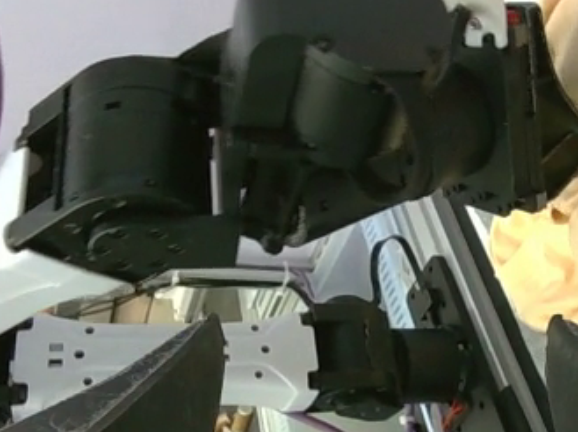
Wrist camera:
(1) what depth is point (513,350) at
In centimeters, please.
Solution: 51.6
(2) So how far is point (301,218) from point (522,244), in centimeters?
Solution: 25.6
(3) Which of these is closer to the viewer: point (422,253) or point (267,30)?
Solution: point (267,30)
